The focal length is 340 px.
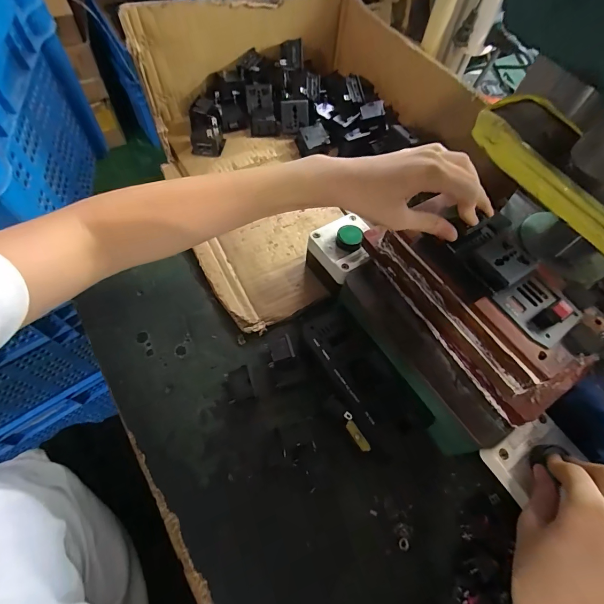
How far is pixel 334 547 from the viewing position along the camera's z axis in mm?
295

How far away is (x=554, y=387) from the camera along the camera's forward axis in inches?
11.14

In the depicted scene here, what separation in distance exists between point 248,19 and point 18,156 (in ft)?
1.171

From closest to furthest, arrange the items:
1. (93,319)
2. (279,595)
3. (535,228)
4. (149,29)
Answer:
(279,595) < (93,319) < (535,228) < (149,29)

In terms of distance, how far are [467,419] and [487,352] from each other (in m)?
0.059

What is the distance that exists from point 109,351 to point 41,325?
0.321 meters

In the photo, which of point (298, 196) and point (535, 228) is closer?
point (298, 196)

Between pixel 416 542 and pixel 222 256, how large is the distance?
1.144 ft

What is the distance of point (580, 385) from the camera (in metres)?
0.309

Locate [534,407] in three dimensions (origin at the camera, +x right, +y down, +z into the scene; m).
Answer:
(0.186, 0.084, 0.273)

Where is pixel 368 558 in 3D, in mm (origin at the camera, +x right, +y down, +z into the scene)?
(56, 217, 290)

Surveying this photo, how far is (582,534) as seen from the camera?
7.51 inches

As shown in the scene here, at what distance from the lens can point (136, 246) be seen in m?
0.286

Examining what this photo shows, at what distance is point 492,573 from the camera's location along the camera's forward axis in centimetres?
27.9

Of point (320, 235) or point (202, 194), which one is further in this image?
point (320, 235)

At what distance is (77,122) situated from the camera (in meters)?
0.607

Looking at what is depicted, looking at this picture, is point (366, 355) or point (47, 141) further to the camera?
point (47, 141)

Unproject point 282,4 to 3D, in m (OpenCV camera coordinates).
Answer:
(-0.028, -0.424, 0.486)

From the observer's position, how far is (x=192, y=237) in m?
0.303

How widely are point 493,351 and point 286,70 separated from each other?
49.4 cm

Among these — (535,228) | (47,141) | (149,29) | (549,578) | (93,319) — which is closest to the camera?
(549,578)

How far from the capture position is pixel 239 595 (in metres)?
0.271

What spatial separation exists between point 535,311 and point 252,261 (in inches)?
11.43
